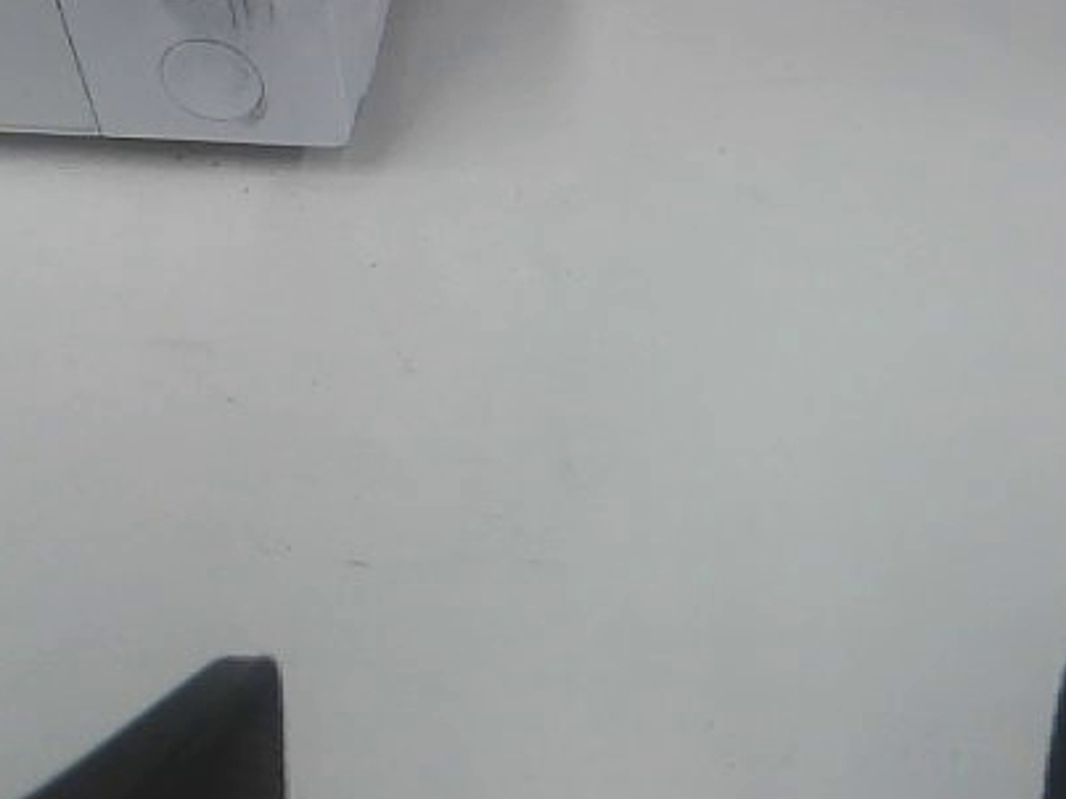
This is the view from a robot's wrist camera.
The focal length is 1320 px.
[INFO] the round button at (210, 75) depth value: 481 mm.
[INFO] estimated width of the round button at (210, 75): 36 mm.
